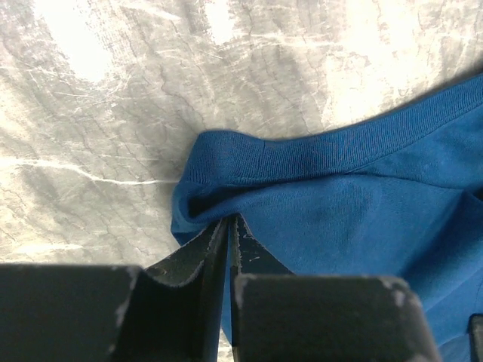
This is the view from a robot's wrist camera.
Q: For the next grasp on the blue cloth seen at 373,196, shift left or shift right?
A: Right!
